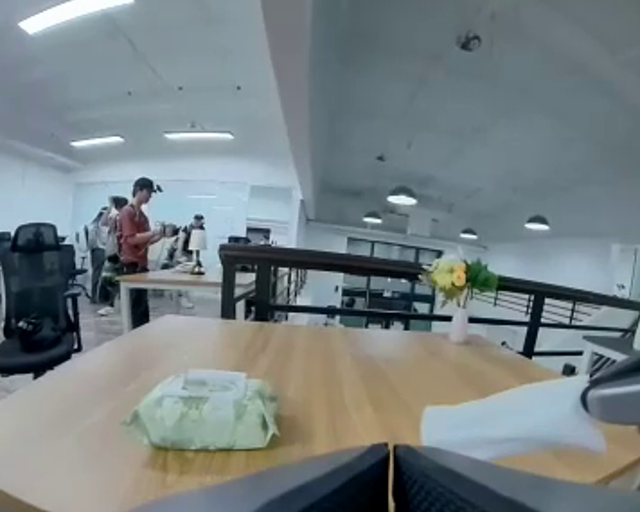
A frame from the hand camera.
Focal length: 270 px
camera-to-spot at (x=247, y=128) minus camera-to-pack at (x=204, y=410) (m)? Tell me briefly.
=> 4.73 m, approximately.
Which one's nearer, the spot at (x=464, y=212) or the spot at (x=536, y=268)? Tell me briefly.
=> That would be the spot at (x=536, y=268).
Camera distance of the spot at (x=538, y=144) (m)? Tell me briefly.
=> 3.44 m from the camera.
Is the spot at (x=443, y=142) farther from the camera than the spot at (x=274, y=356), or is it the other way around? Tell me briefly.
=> That would be the spot at (x=443, y=142).
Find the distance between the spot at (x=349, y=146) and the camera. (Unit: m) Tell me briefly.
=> Depth: 4.93 m.
